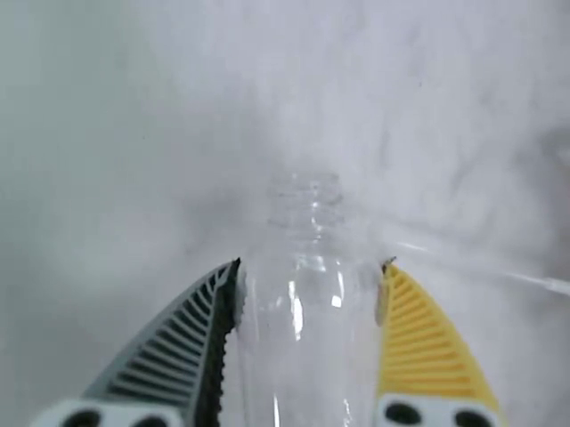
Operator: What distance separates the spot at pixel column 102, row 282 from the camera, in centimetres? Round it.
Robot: 16 centimetres.
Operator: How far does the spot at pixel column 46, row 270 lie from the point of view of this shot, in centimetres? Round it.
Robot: 17 centimetres.
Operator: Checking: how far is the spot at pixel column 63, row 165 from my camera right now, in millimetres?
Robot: 161 millimetres.
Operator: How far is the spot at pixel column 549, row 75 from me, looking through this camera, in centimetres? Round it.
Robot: 14 centimetres.
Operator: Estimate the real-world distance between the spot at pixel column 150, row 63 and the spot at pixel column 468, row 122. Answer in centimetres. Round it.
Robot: 12 centimetres.
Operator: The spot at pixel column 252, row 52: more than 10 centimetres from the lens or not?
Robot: Yes.
